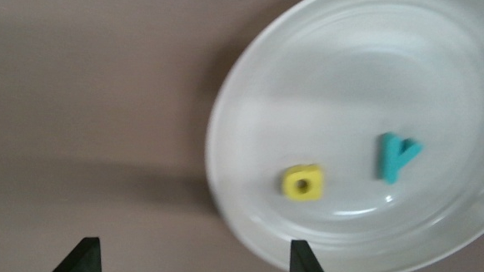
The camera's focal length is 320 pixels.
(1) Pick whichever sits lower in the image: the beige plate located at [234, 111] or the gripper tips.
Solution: In the image, the gripper tips appear lower than the beige plate located at [234, 111].
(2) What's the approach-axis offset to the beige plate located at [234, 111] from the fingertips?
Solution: For the fingertips to be even with the beige plate located at [234, 111], the arm must advance 3.3cm.
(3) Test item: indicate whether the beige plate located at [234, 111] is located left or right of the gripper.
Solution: The beige plate located at [234, 111] is positioned to the gripper's right.
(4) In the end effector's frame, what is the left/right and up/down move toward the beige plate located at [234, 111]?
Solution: To center the beige plate located at [234, 111] on the tool axis, the gripper moves 2.0cm right and 6.7cm up.
